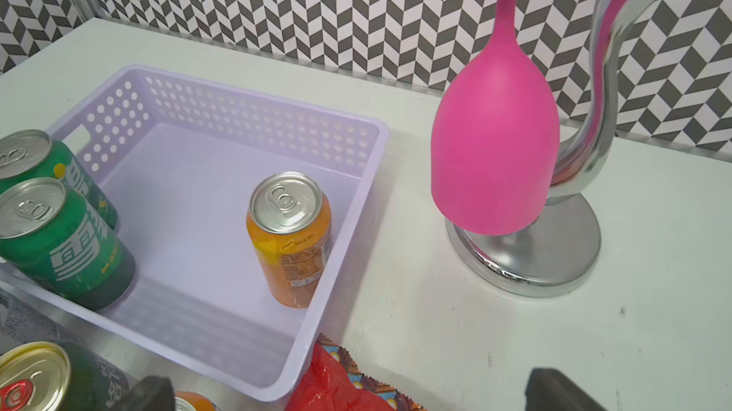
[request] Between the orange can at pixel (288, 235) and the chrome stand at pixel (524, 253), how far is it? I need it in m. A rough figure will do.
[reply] About 0.23 meters.
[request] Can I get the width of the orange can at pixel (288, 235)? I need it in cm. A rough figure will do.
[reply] It measures about 6 centimeters.
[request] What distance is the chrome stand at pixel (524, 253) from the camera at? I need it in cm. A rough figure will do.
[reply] The depth is 34 centimeters.
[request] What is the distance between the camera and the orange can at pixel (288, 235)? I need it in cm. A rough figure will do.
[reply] I'd say 26 centimeters.
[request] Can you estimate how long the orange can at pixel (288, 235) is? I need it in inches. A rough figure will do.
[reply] close to 5 inches
